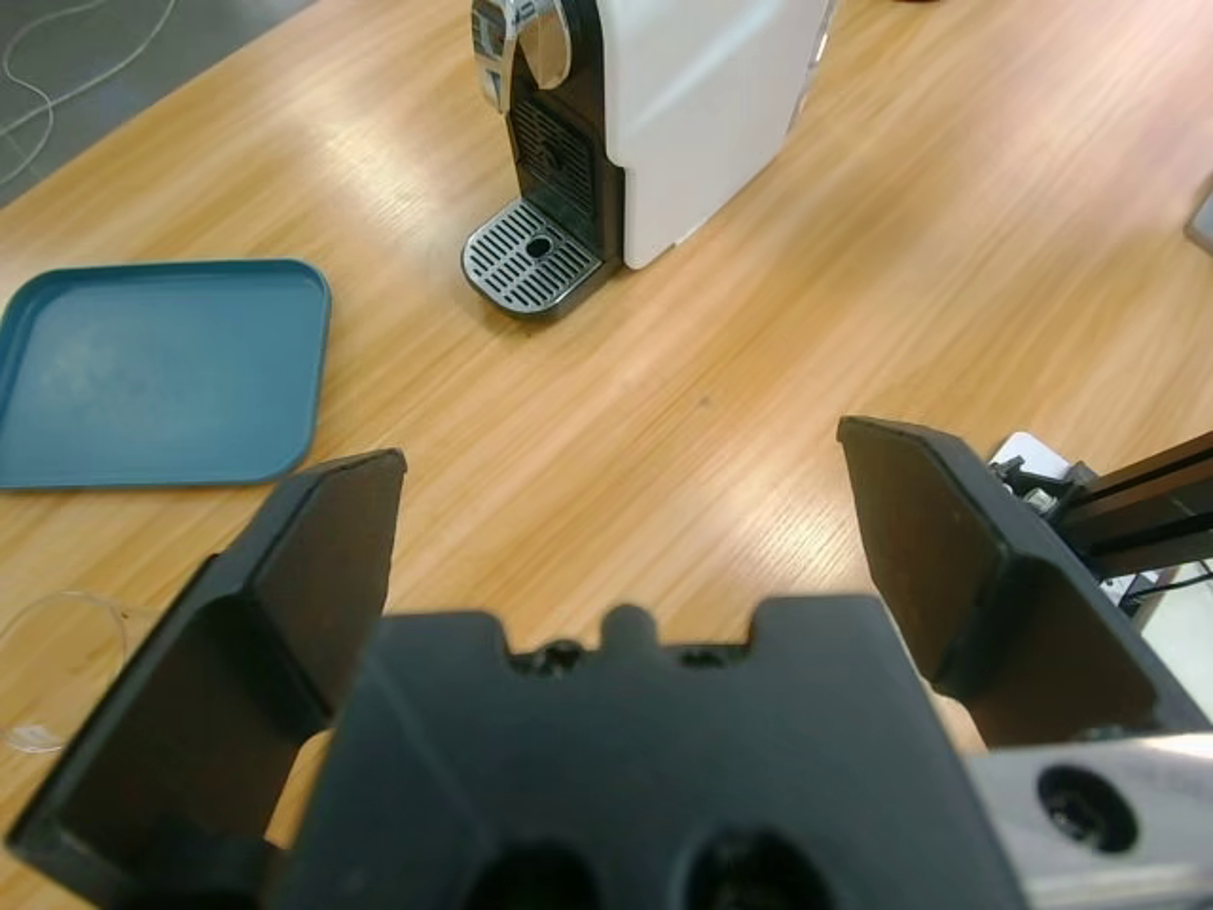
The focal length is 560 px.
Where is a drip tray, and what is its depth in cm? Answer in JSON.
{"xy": [524, 264], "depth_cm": 39.3}
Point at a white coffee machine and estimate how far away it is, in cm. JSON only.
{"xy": [647, 109], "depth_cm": 29.5}
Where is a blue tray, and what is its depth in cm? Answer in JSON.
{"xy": [162, 374], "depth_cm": 38.8}
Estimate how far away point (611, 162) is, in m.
0.317
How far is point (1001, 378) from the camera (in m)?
0.398
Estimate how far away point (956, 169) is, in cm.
45.4
